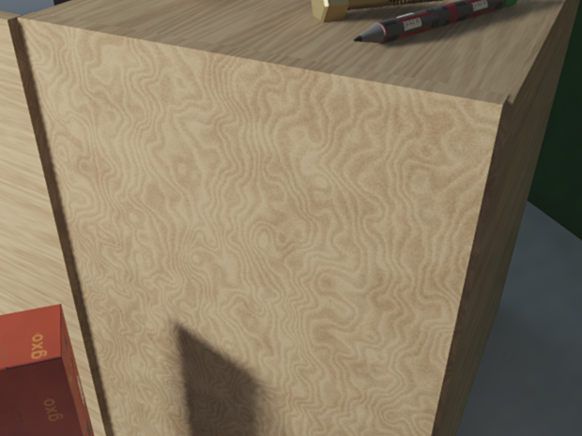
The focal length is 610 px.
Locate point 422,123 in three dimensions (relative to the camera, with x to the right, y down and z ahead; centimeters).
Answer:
(6.6, -4.8, 31.2)

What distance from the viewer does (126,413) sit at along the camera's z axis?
619 millimetres

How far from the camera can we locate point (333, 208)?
1.198 feet

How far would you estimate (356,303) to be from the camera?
0.396 meters

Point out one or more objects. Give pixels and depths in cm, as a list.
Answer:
- marker (437, 16): 37.8 cm

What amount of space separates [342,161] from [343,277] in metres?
0.082

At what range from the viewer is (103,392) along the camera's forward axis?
2.029ft

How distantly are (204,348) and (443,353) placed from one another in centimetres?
20.1

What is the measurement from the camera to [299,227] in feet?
1.263

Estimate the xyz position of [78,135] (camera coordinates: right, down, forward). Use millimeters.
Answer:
(-155, -60, 438)

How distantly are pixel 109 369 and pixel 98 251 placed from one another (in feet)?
0.494

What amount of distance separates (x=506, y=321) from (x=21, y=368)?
670 millimetres

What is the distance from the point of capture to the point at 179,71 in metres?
0.366

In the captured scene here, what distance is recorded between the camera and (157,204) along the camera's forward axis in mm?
436

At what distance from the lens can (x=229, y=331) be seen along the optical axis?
471 mm
